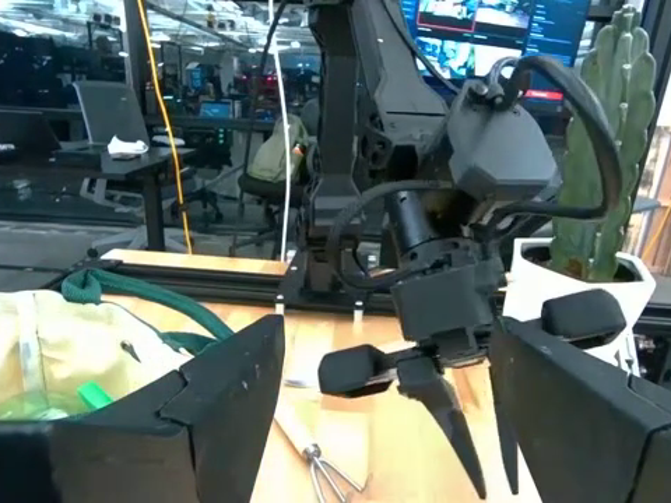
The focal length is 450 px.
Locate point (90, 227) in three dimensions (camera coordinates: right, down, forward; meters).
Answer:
(-1.894, -0.189, 3.509)

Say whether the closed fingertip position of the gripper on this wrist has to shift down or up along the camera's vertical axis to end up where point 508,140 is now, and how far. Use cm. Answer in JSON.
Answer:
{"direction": "up", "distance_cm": 8.6}

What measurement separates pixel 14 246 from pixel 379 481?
3486mm

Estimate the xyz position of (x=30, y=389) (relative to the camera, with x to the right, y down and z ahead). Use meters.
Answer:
(-0.191, 0.086, 0.283)

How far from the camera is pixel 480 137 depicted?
0.265 meters

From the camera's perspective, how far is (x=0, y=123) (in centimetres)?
203.7

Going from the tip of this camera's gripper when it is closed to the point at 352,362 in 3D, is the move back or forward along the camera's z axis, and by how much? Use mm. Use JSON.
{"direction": "forward", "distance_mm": 193}

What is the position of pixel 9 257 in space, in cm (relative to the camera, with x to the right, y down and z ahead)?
(-206.7, 4.0, 287.4)

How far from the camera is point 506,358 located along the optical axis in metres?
0.096

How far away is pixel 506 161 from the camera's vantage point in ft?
0.845

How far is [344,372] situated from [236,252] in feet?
9.731

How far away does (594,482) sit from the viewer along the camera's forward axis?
0.067m

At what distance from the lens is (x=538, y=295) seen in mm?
454

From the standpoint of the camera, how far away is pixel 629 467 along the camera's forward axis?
0.196ft

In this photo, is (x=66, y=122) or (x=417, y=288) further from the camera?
(x=66, y=122)

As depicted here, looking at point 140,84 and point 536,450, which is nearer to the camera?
point 536,450

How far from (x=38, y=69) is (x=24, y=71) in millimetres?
101

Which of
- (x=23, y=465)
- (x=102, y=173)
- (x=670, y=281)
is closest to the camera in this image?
(x=23, y=465)

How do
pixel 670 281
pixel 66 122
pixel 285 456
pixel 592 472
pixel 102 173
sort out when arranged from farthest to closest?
pixel 670 281, pixel 66 122, pixel 102 173, pixel 285 456, pixel 592 472

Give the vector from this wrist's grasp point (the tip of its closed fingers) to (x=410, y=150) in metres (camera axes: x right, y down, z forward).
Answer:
(0.044, -0.096, 0.231)

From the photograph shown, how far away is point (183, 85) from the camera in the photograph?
3512 mm

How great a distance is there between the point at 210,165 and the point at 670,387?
340.6cm

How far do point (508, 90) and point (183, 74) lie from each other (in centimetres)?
368.8

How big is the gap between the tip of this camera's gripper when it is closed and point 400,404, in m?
0.380

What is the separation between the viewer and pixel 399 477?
0.370m

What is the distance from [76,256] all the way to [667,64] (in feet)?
10.504

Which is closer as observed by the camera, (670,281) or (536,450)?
(536,450)
